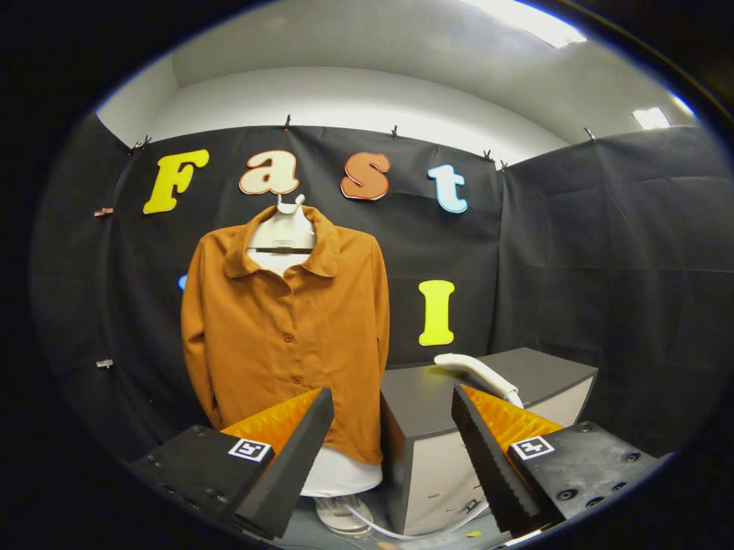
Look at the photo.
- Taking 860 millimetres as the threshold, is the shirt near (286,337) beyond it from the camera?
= no
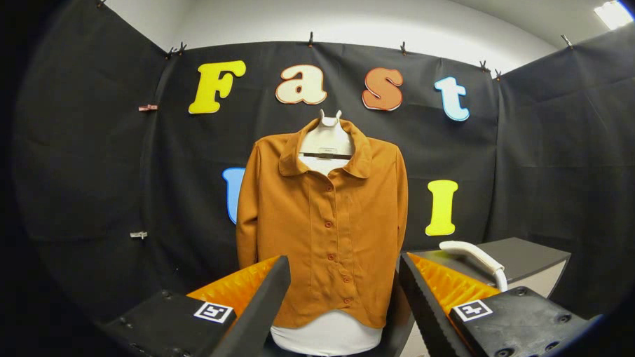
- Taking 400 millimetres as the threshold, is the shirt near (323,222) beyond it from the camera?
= yes
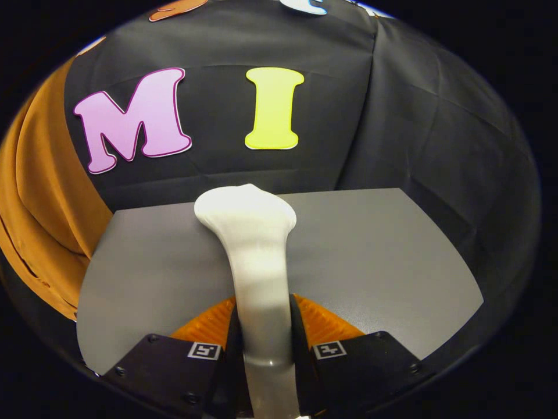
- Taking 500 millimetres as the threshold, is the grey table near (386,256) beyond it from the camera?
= no
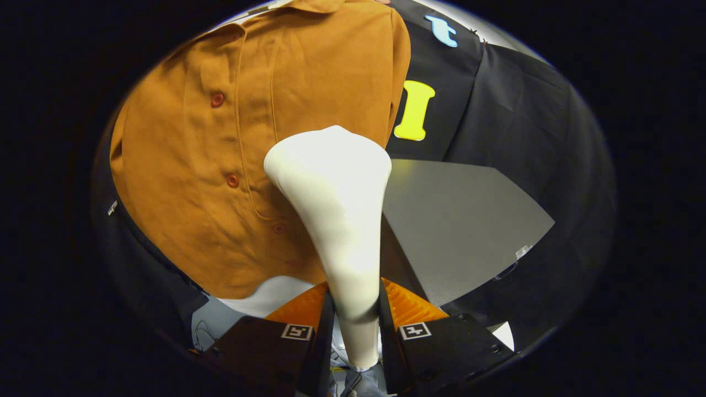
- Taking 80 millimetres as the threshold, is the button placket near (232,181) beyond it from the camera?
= yes
